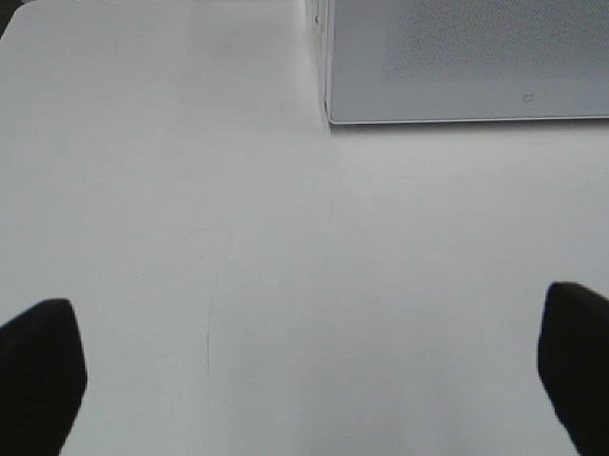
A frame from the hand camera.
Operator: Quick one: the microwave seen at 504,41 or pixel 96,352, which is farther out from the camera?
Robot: The microwave seen at 504,41
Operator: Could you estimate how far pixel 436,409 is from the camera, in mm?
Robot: 368 millimeters
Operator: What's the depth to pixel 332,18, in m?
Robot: 0.449 meters
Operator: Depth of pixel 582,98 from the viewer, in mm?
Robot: 515 millimeters
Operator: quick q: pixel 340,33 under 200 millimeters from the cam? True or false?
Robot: False
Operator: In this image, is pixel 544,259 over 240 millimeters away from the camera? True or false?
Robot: True
